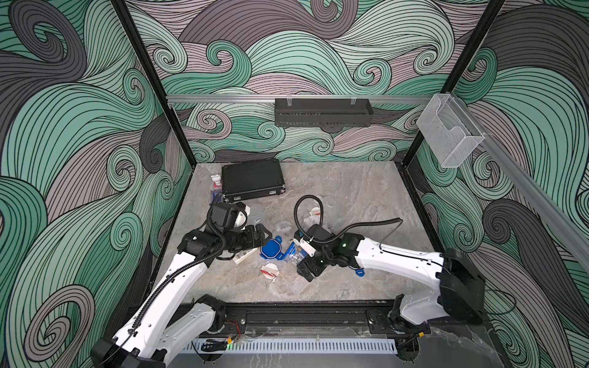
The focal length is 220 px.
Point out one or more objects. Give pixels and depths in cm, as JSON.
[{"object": "white pink small bottle", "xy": [217, 185], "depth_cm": 110.8}, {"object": "white perforated cable duct", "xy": [359, 344], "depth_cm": 71.4}, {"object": "round red white packet", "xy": [270, 270], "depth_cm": 86.0}, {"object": "black ribbed case", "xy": [256, 179], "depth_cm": 108.0}]
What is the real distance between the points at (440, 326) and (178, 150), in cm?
130.0
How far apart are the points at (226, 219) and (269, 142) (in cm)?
67.5
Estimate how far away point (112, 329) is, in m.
0.705
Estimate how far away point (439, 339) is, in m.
0.717
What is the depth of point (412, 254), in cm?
48.3
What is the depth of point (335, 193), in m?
1.107
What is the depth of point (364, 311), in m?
0.771
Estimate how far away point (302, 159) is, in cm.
127.9
